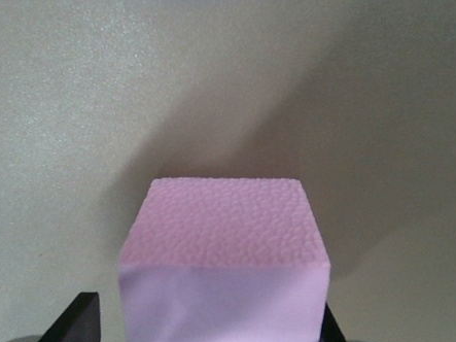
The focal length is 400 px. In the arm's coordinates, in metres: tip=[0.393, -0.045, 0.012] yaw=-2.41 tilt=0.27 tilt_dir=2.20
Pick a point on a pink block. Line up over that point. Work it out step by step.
Pink block: pixel (223, 304)
Going straight down, the gripper lands at: (201, 320)
Offset right in the picture: about 0.011 m
Offset up in the picture: about 0.042 m
Picture right, in the arm's axes = (cos(yaw), sin(yaw)) = (cos(-2.41), sin(-2.41)) = (-0.744, -0.668)
Picture up, in the arm's axes = (-sin(yaw), cos(yaw)) = (0.668, -0.744)
Move = offset right * picture right + offset up * picture up = 0.011 * (-0.744, -0.668) + 0.042 * (0.668, -0.744) = (0.020, -0.039) m
Goal = tip + move = (0.393, -0.045) + (0.020, -0.039) = (0.413, -0.084) m
Distance to move = sqrt(0.020^2 + (-0.039)^2) = 0.044 m
Lined up already (within 0.02 m)? 0.044 >= 0.02, so no
